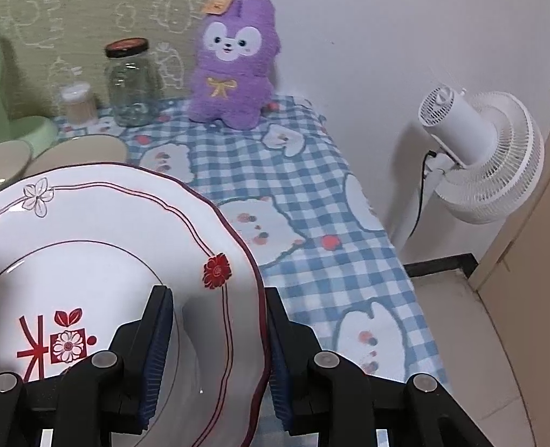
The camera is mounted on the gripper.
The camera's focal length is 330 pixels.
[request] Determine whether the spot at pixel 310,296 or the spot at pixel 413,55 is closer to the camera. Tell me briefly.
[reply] The spot at pixel 310,296, I think.
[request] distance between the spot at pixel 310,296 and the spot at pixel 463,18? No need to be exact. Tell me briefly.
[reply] Around 70 cm.
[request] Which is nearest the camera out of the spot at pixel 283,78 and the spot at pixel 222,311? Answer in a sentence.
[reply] The spot at pixel 222,311 is nearer.
